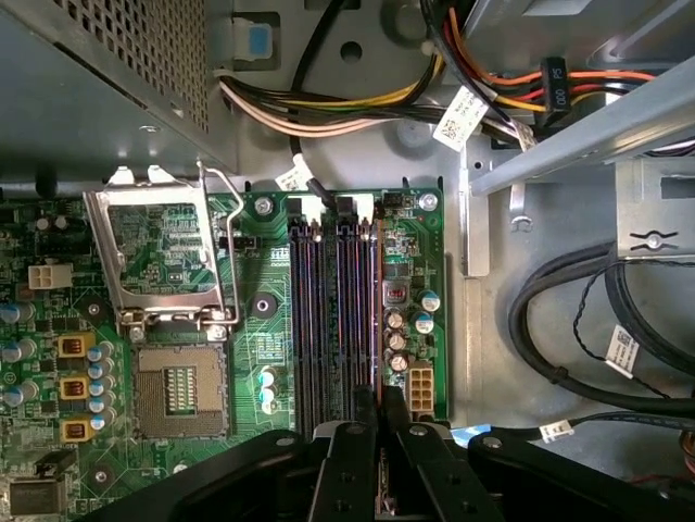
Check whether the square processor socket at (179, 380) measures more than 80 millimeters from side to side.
no
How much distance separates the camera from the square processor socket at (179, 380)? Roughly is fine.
about 19 centimeters
